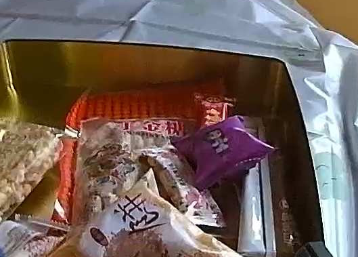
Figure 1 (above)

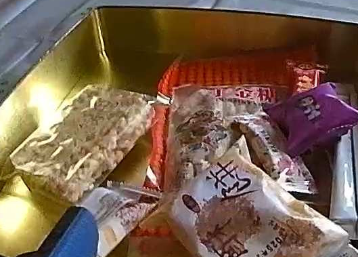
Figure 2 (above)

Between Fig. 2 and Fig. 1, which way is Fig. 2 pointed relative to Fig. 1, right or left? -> Left.
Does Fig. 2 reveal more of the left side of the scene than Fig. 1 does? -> Yes.
